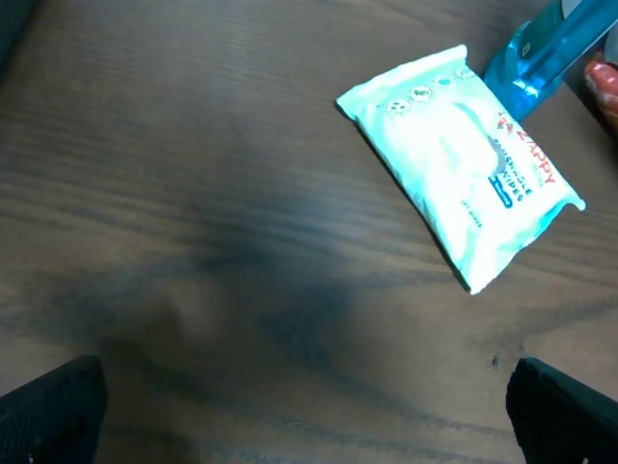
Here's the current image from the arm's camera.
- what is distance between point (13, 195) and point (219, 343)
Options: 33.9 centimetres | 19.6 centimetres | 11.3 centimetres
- 11.3 centimetres
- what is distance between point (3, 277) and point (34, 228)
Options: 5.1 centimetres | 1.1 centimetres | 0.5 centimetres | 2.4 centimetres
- 2.4 centimetres
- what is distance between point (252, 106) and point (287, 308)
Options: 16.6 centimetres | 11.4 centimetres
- 11.4 centimetres
